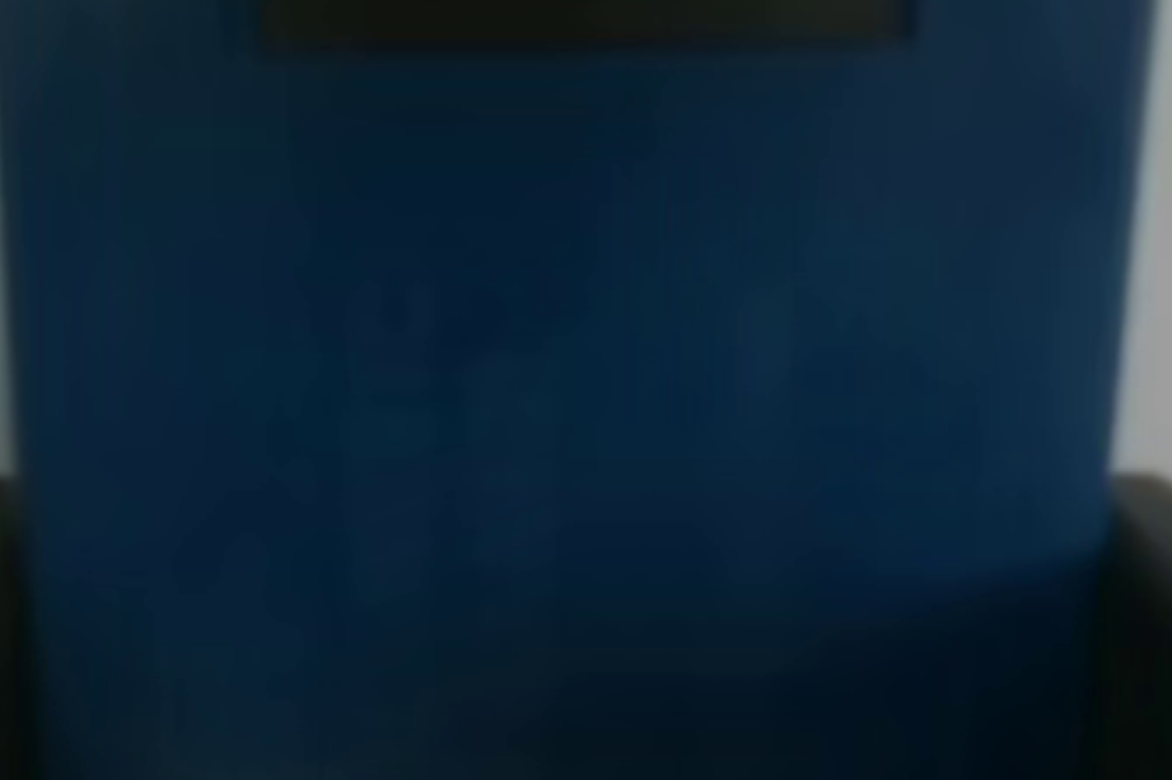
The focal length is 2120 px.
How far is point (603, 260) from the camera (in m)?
0.10
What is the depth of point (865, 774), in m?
0.10
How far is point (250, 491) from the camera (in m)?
0.10
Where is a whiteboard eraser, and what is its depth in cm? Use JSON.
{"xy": [582, 215], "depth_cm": 9.7}
